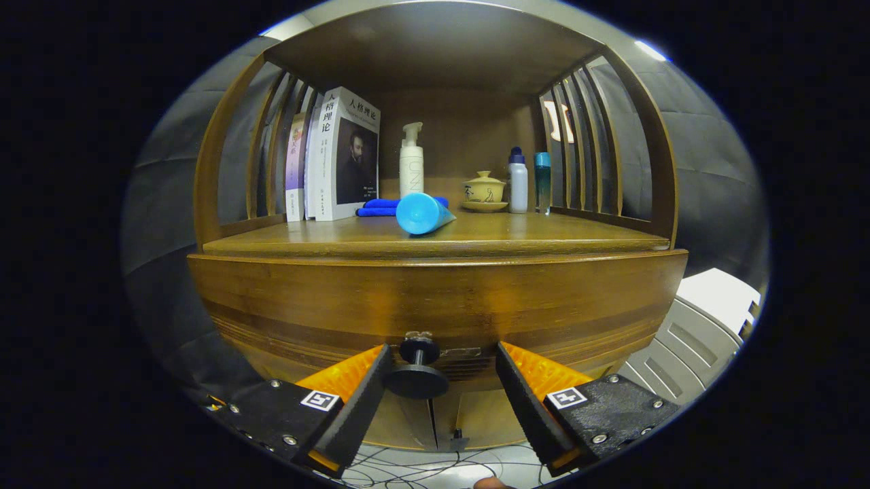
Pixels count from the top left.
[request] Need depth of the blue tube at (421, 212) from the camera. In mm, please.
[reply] 156 millimetres
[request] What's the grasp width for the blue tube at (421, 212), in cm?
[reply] 3.4 centimetres
